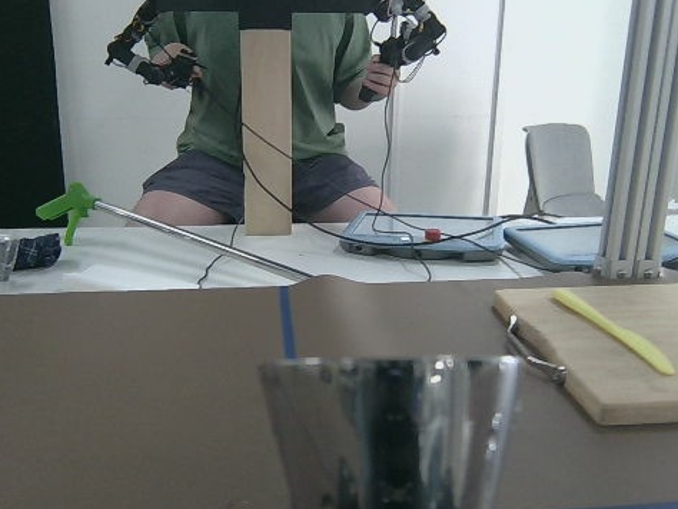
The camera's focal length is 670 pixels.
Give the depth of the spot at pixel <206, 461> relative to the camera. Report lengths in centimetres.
I'd estimate 42.6 cm.
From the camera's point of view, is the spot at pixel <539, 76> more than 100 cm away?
Yep
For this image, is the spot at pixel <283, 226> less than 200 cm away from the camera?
Yep
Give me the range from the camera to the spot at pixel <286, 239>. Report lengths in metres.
Roughly 1.312 m.
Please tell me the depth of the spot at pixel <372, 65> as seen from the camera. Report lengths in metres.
About 1.491 m from the camera.
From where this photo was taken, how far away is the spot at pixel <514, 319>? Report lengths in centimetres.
About 62.5 cm.
